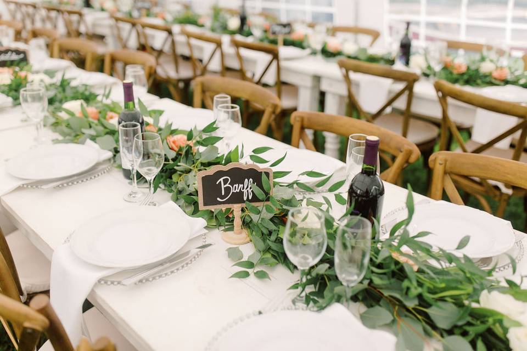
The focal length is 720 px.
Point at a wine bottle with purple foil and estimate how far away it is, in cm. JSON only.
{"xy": [367, 185], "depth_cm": 150.7}
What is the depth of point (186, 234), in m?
1.57
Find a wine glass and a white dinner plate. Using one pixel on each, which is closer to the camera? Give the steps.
Wine glass: pixel (305, 241), depth ≈ 133.8 cm
White dinner plate: pixel (457, 228), depth ≈ 162.7 cm
Depths: 133.8 < 162.7
Closer: wine glass
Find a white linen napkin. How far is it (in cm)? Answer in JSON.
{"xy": [86, 277], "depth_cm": 144.9}
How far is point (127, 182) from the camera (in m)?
1.89
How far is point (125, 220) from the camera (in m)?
1.64
